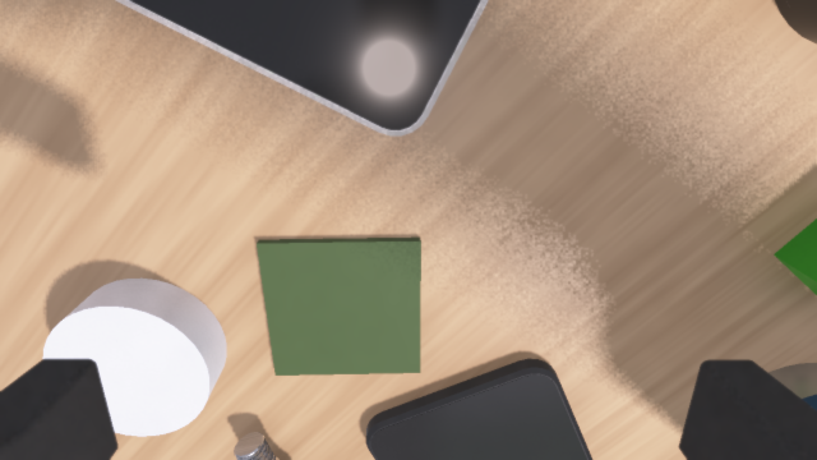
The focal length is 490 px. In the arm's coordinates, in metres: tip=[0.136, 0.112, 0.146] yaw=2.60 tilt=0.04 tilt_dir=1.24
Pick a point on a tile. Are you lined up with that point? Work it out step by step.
Tile: pixel (342, 304)
Where the gripper would land: (399, 231)
Gap right in the image ≈ -0.020 m
Gap up in the image ≈ -0.026 m
Image right, in the arm's axes = (cos(yaw), sin(yaw)) = (cos(2.60), sin(2.60)) = (-0.857, 0.516)
Image up, in the arm's axes = (-sin(yaw), cos(yaw)) = (-0.516, -0.857)
Move = gap right × image right + gap up × image up = -0.020 × (-0.857, 0.516) + (-0.026) × (-0.516, -0.857) = (0.031, 0.012) m
New position = tip + move = (0.136, 0.112) + (0.031, 0.012) = (0.167, 0.124) m
Length of the move = √(0.031² + 0.012²) = 0.033 m
Lined up (within 0.02 m)? 0.033 ≥ 0.02, so no
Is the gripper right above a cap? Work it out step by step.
Cap: pixel (146, 352)
Where the gripper would land: (399, 231)
Gap right in the image ≈ -0.081 m
Gap up in the image ≈ -0.035 m
Image right, in the arm's axes = (cos(yaw), sin(yaw)) = (cos(2.60), sin(2.60)) = (-0.857, 0.516)
Image up, in the arm's axes = (-sin(yaw), cos(yaw)) = (-0.516, -0.857)
Move = gap right × image right + gap up × image up = -0.081 × (-0.857, 0.516) + (-0.035) × (-0.516, -0.857) = (0.087, -0.012) m
New position = tip + move = (0.136, 0.112) + (0.087, -0.012) = (0.223, 0.100) m
Length of the move = √(0.087² + (-0.012)²) = 0.088 m
Lined up (within 0.02 m)? 0.088 ≥ 0.02, so no
